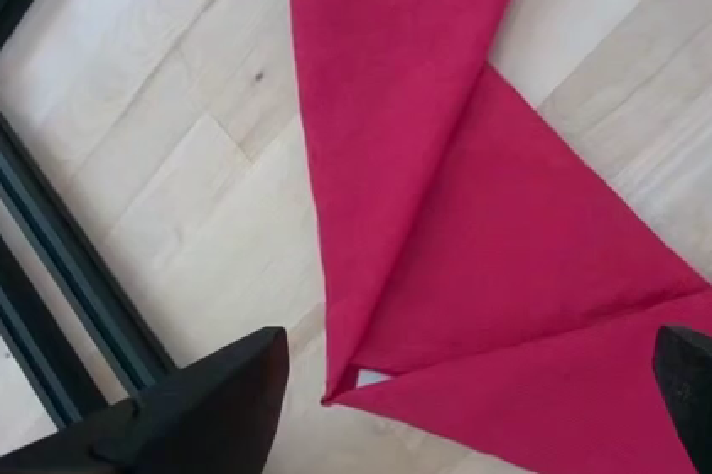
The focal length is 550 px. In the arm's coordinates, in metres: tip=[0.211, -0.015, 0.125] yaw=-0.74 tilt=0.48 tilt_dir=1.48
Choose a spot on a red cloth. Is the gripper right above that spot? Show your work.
Red cloth: pixel (507, 285)
Where the gripper would land: (544, 312)
Gap right in the image ≈ -0.016 m
Gap up in the image ≈ 0.012 m
Image right, in the arm's axes = (cos(yaw), sin(yaw)) = (cos(-0.74), sin(-0.74)) = (0.738, -0.674)
Image up, in the arm's axes = (-sin(yaw), cos(yaw)) = (0.674, 0.738)
Move = gap right × image right + gap up × image up = -0.016 × (0.738, -0.674) + 0.012 × (0.674, 0.738) = (-0.004, 0.020) m
Target = tip + move = (0.211, -0.015) + (-0.004, 0.020) = (0.207, 0.005) m
Distance to move = √((-0.004)² + 0.020²) = 0.02040 m
Lined up (within 0.02 m)? 0.02040 ≥ 0.02, so no
